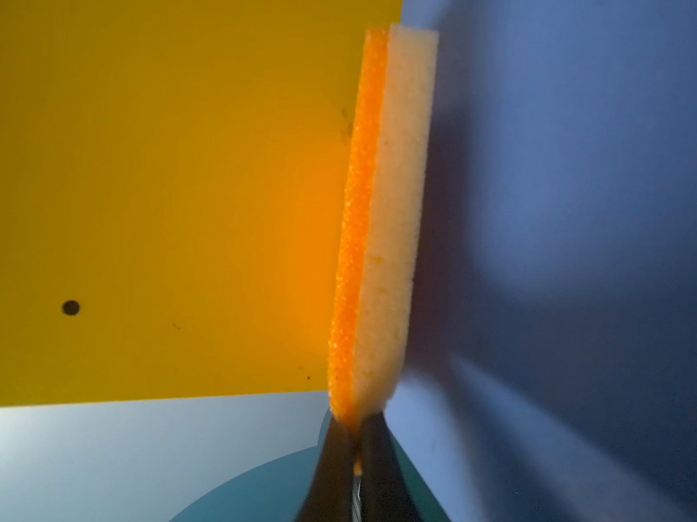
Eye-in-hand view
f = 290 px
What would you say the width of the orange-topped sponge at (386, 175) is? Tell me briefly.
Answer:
21 mm, roughly.
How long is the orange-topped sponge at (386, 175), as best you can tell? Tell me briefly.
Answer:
104 mm or so.
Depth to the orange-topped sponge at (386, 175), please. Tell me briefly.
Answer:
81 mm from the camera.
